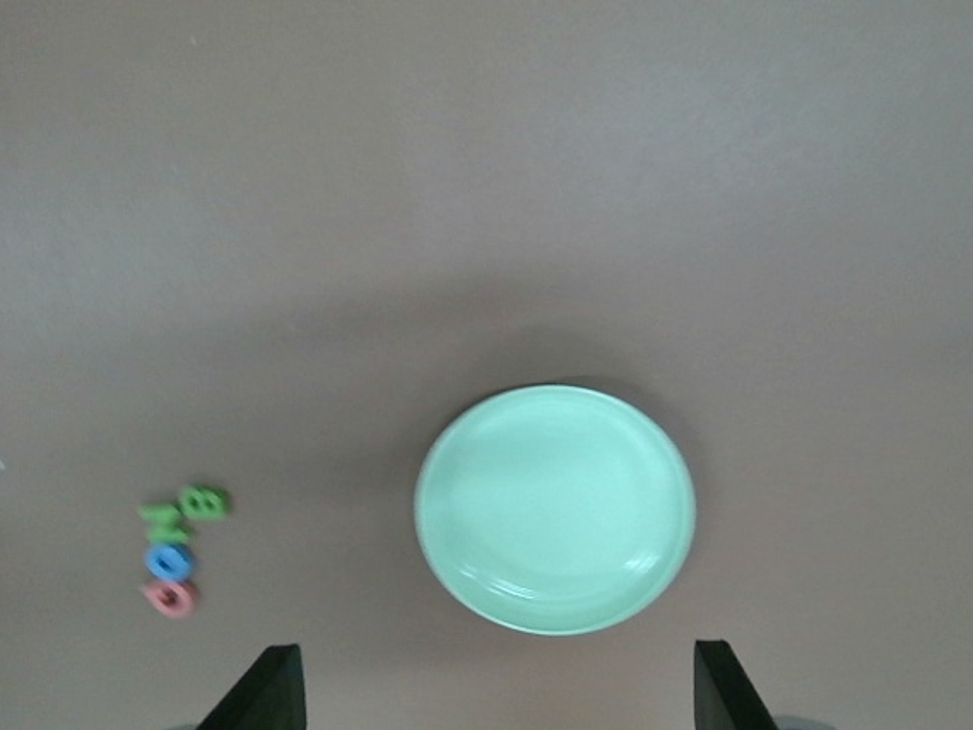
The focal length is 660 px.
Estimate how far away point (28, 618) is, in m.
0.55
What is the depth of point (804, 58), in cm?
40.9
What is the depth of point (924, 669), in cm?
53.2
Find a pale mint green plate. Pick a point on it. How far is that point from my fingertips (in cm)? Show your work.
Where the fingertips would meet: pixel (498, 654), depth ≈ 16.4 cm
Pale mint green plate: pixel (556, 500), depth ≈ 49.8 cm
Ahead = object depth − fingertip depth = 49.8 − 16.4 = 33.4 cm
Right of the fingertips ≈ 2.1 cm
Down from the fingertips ≈ 0.6 cm
Distance = √(ahead² + right² + down²) = √(33.4² + 2.1² + 0.6²) = 33.5 cm
